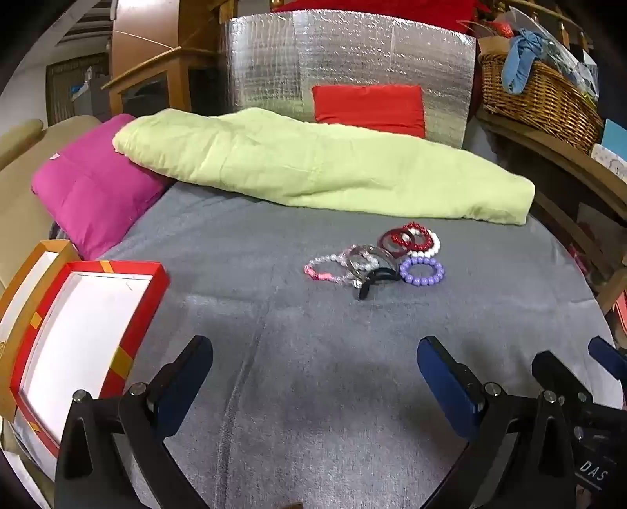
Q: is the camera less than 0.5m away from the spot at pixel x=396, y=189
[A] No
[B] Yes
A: B
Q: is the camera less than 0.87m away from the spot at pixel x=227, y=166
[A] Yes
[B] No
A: A
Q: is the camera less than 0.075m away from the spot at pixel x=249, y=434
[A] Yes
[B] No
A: B
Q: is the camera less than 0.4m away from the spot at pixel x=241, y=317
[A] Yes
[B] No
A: A
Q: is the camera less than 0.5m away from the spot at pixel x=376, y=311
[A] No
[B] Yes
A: B
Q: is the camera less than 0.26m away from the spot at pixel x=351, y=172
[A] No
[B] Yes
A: A
